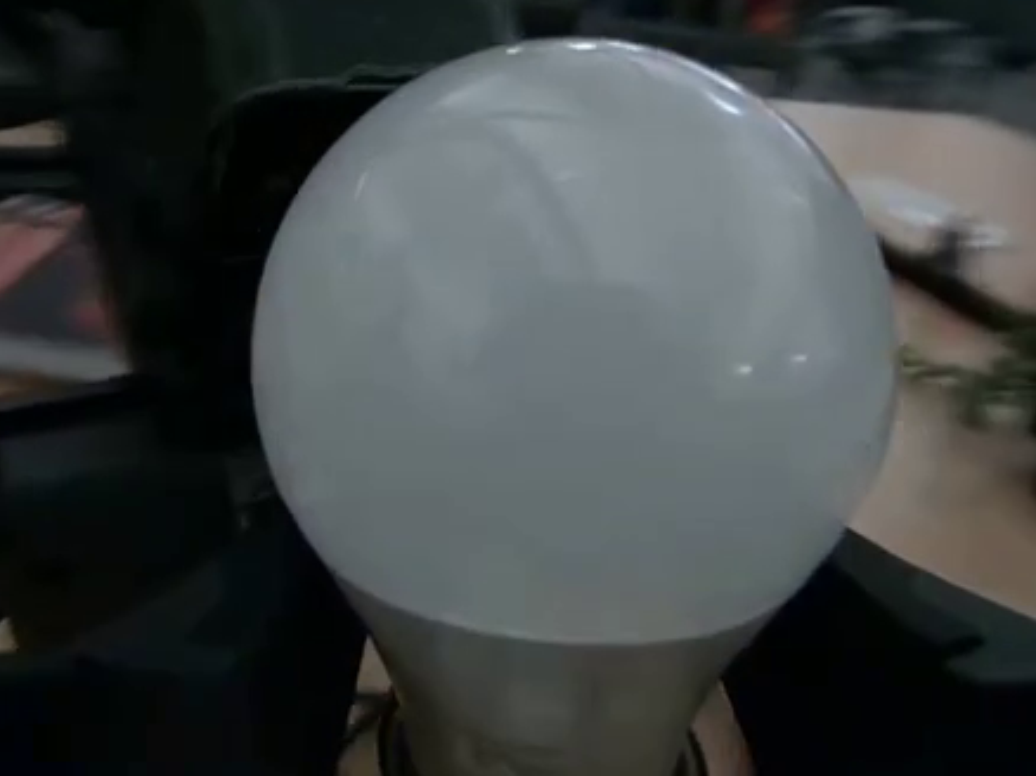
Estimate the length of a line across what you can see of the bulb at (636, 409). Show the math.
True size ≈ 5.2 cm
Opposite edges: (256, 409), (890, 409)
Size in the image = 890 − 256 = 634 px
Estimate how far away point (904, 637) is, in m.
0.06
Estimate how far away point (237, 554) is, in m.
0.08
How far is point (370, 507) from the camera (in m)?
0.06
